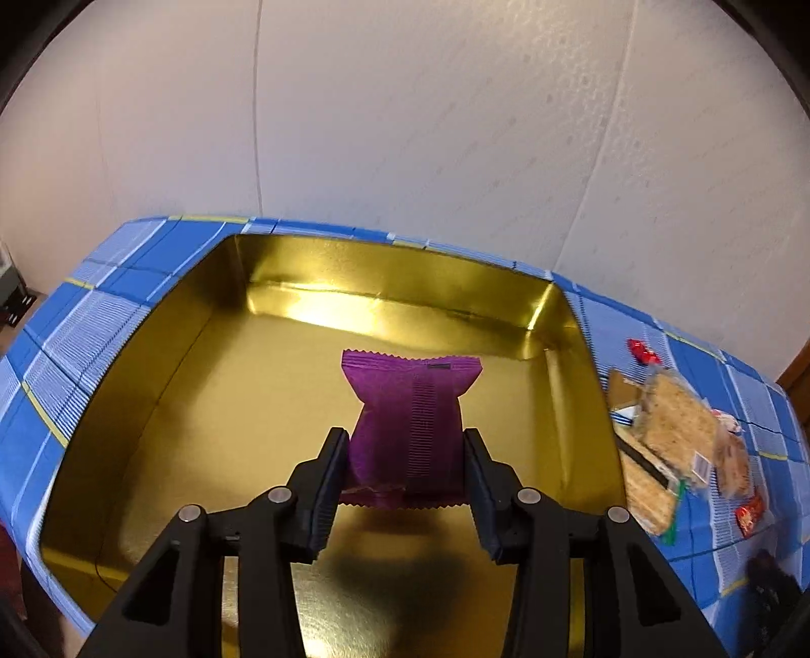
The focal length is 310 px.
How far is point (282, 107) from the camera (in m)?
0.245
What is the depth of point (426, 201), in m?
0.315
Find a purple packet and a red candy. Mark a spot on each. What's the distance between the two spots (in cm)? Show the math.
Purple packet: at (406, 446), depth ≈ 10.8 cm
Red candy: at (639, 350), depth ≈ 24.3 cm
Difference in the image plane ≈ 23.3 cm
Depth difference = 24.3 − 10.8 = 13.5 cm
Total distance = √(difference in the image plane² + depth difference²) = √(23.3² + 13.5²) = 26.9 cm
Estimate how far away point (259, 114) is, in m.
0.250
